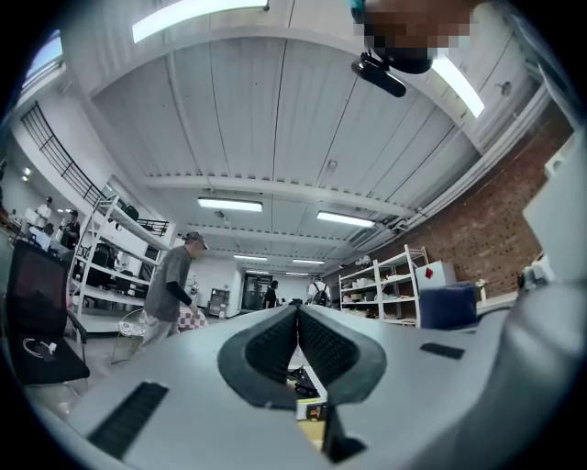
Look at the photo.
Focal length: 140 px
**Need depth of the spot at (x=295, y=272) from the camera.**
581.4cm from the camera.

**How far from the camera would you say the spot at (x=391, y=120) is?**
It's about 118.6cm away.

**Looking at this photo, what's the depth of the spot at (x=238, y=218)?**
334.4cm, roughly.

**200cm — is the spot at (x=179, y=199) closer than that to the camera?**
No

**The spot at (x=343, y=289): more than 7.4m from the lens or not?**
No

